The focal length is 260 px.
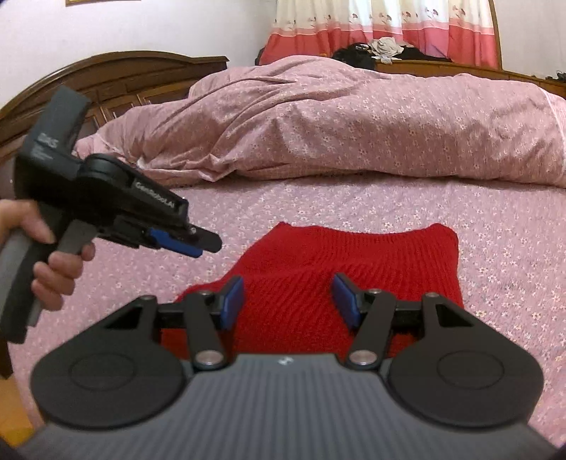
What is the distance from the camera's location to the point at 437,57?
1.647 metres

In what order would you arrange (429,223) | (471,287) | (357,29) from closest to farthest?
1. (471,287)
2. (429,223)
3. (357,29)

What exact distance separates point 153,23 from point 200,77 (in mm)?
584

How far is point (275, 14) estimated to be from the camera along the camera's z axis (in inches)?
88.06

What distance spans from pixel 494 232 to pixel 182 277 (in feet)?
1.451

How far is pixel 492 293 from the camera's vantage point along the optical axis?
212mm

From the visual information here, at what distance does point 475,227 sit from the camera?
303 mm

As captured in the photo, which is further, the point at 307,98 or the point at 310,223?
the point at 307,98

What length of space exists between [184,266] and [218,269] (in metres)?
0.056

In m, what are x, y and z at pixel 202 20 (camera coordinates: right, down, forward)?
(-0.669, -1.584, 1.579)

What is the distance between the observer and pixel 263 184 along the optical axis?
1.860ft

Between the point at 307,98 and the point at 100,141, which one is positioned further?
the point at 100,141

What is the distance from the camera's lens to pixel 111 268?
0.364 metres

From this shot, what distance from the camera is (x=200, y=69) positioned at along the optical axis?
167.8 cm

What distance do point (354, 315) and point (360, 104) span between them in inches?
17.84

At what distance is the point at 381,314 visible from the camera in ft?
0.255

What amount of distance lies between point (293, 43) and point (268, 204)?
7.545 feet

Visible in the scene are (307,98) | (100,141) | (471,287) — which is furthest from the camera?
(100,141)

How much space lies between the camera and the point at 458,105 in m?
0.391

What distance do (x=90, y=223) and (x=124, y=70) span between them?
5.186 ft

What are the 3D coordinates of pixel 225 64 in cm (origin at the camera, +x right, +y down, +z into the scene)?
(-50.4, -127.8, 187.6)

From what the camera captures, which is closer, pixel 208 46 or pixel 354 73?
pixel 354 73

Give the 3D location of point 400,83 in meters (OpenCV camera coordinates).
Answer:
(0.259, -0.306, 0.497)
